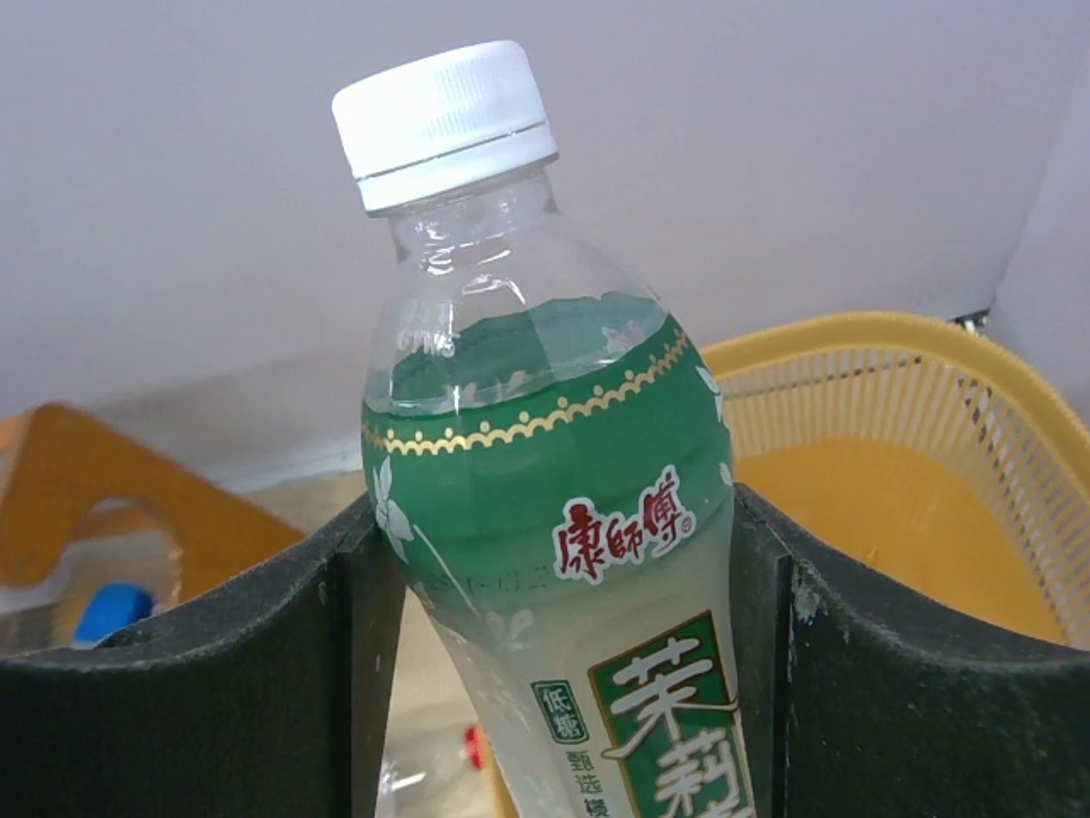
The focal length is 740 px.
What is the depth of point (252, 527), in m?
0.573
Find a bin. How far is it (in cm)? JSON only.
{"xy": [1014, 426], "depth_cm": 30.2}
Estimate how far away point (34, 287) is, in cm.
48.5
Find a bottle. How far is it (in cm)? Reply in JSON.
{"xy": [562, 495], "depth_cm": 9.7}
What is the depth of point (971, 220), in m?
0.514
